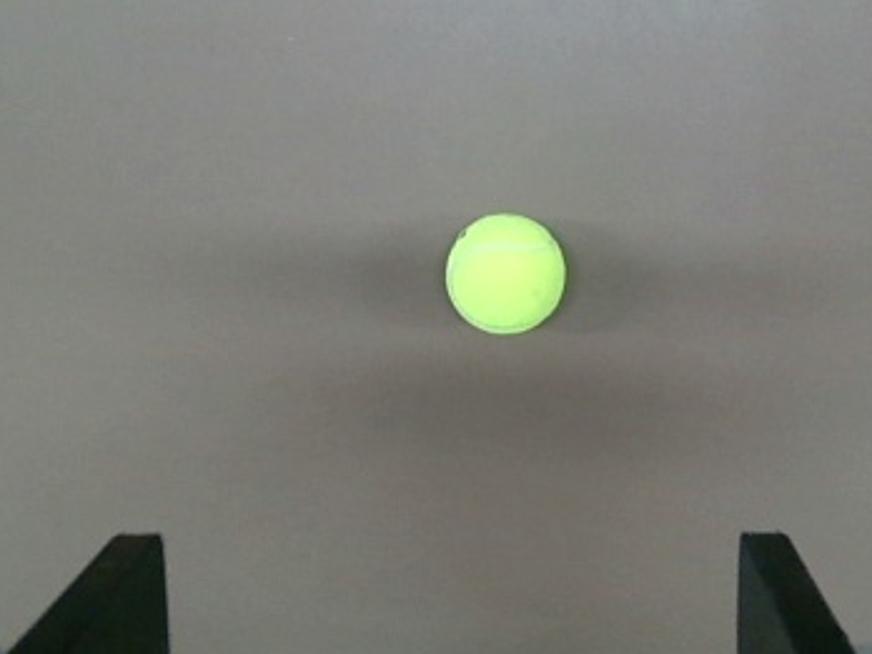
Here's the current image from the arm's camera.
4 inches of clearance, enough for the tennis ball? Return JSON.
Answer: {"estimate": true}
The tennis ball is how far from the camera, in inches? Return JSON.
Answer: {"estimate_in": 17.6}
